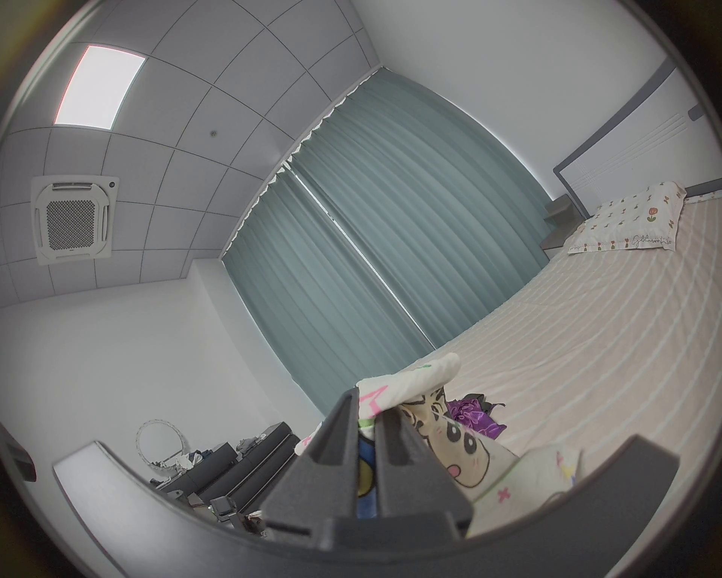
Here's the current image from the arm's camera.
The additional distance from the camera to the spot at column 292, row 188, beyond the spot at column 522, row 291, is 3.0 feet.
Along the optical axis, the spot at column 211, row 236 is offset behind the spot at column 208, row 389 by 1.5 feet.
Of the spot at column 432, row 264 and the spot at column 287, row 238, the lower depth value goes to the spot at column 432, row 264.
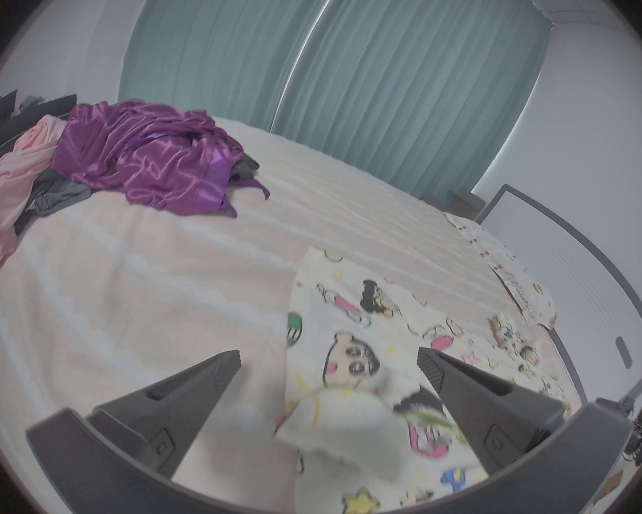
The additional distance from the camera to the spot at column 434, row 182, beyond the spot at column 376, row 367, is 3.9 feet.
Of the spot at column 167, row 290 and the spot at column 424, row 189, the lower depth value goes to the spot at column 167, row 290.
